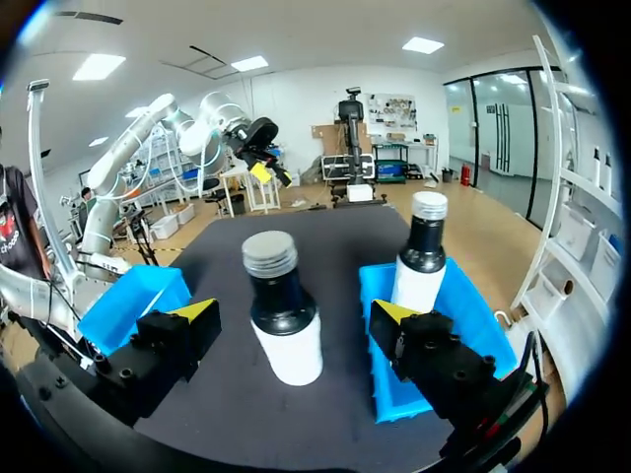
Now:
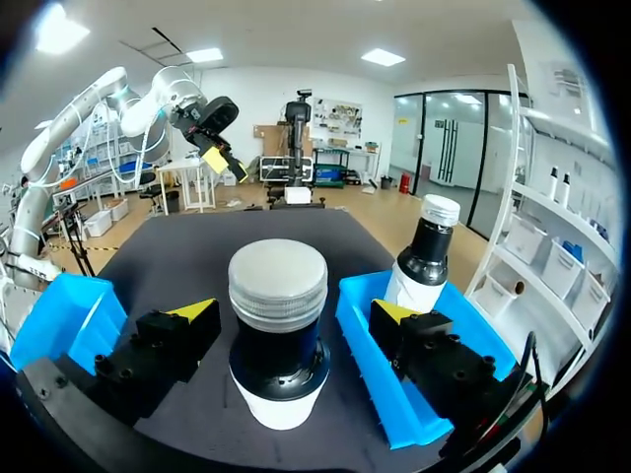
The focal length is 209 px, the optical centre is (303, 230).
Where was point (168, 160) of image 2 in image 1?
[230, 165]
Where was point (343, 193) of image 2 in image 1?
[405, 188]
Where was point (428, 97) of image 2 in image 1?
[475, 81]
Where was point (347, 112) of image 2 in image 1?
[401, 105]
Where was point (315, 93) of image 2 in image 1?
[366, 88]
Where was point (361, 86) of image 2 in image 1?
[409, 77]
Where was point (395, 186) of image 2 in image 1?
[457, 179]
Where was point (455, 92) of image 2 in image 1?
[499, 73]
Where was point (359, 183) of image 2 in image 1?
[421, 177]
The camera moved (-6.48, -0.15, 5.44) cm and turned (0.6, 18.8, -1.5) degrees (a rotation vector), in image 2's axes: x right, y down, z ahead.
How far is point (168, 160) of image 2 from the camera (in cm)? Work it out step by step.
Same point in image 1: (230, 165)
Lens distortion: too large to triangulate
Estimated depth ≈ 358.7 cm
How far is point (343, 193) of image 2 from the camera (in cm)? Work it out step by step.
Same point in image 1: (405, 188)
Lens distortion: too large to triangulate
Estimated depth ≈ 366.7 cm
